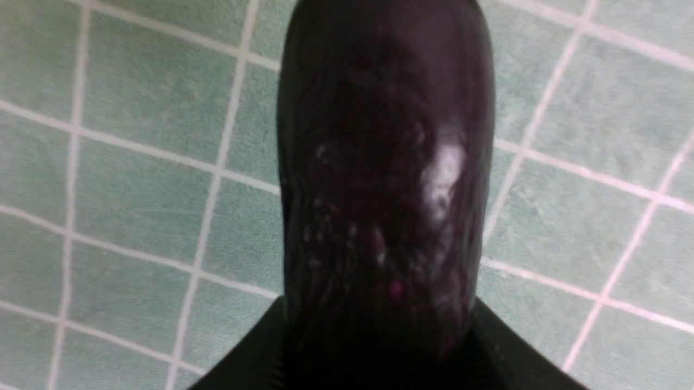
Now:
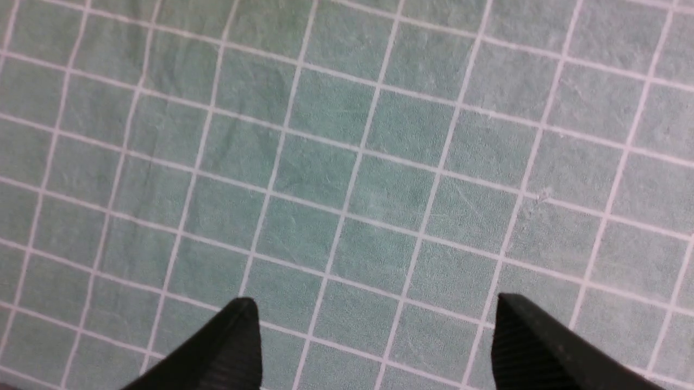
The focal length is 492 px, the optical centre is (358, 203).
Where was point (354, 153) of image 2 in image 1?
[184, 276]
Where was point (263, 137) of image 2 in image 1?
[38, 240]
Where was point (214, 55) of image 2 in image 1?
out of view
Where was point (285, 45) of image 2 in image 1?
[55, 98]
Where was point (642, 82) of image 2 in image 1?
[644, 202]
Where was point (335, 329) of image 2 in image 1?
out of view
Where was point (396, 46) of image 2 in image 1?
[244, 112]
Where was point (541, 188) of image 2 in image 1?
hidden
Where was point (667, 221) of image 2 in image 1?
out of view
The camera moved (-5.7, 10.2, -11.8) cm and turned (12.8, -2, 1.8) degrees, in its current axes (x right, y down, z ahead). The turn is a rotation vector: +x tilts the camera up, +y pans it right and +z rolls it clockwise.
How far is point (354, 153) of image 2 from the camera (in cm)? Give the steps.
In image 1: (184, 276)
Lens distortion: small
Without the rotation = (184, 276) rotated by (-12.8, 2, -1.8) degrees = (197, 398)
Disparity in y = 398 - 153 = 245 px
Pixels from centre = 398 - 203 = 195 px
Depth = (focal length * move down - pixels from centre * move ahead) / disparity = (492 * 10.2 - 195 * (-11.8)) / 245 = (5018.4 - (-2301)) / 245 = 7319.4 / 245 = 29.9 cm
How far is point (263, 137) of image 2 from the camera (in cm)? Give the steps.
In image 1: (38, 240)
Lens distortion: small
Without the rotation = (38, 240) rotated by (-12.8, 2, -1.8) degrees = (51, 362)
Disparity in y = 362 - 137 = 225 px
Pixels from centre = 362 - 203 = 159 px
Depth = (focal length * move down - pixels from centre * move ahead) / disparity = (492 * 10.2 - 159 * (-11.8)) / 225 = (5018.4 - (-1876.2)) / 225 = 6894.6 / 225 = 30.6 cm
